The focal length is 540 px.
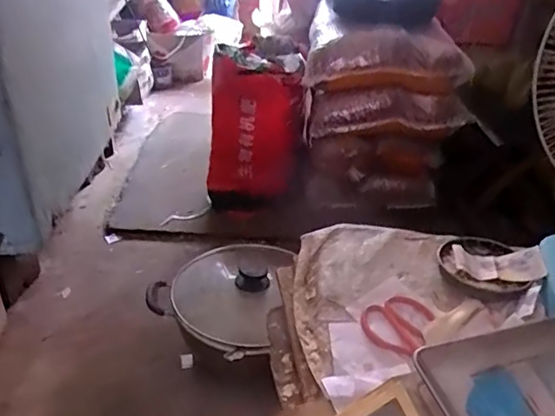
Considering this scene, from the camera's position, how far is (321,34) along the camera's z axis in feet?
5.042

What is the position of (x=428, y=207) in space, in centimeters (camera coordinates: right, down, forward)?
(46.4, -0.1, 164.5)

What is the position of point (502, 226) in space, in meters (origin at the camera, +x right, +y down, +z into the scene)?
(0.725, 0.060, 1.727)

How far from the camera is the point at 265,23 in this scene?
2.675 m

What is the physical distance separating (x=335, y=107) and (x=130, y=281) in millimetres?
745

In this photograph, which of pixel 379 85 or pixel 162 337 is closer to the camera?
pixel 162 337

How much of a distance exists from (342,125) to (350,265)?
79.4 cm

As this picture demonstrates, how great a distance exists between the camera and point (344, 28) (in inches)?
62.43

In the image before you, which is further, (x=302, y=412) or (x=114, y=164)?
(x=114, y=164)

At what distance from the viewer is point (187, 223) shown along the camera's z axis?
1.684 metres

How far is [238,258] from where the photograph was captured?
4.089ft

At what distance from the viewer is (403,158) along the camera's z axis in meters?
1.564

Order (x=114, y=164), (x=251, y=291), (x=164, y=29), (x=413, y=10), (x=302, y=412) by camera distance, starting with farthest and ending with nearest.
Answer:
(x=164, y=29), (x=114, y=164), (x=413, y=10), (x=251, y=291), (x=302, y=412)

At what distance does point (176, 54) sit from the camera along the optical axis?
108.63 inches

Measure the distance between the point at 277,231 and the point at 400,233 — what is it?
0.845m

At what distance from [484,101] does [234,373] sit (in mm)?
979

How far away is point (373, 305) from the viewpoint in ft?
2.431

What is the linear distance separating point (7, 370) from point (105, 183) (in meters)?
0.794

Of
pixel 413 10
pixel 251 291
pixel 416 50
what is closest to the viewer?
pixel 251 291

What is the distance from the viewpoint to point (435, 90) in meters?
1.437

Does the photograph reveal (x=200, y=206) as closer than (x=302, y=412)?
No

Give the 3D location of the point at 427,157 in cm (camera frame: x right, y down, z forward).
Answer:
(43.8, -14.6, 156.3)

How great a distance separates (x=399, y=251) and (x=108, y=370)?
2.246 feet
